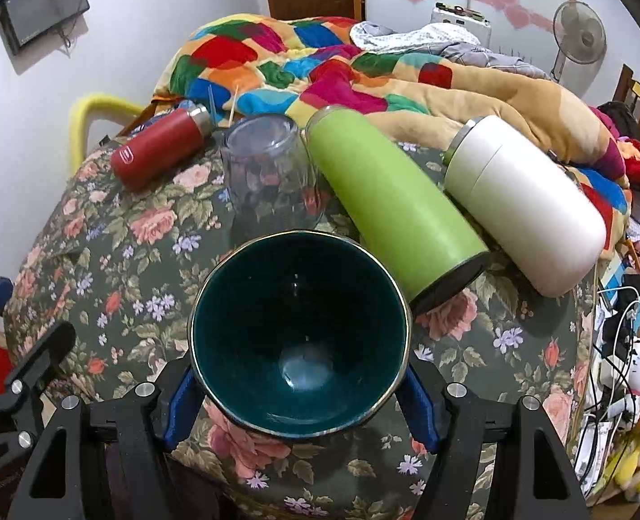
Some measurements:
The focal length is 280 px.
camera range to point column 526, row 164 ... 14.4 cm
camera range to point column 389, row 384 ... 7.5 cm
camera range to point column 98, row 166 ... 40.8 cm
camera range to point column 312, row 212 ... 22.3 cm
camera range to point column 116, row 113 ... 96.0 cm
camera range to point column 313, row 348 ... 12.5 cm
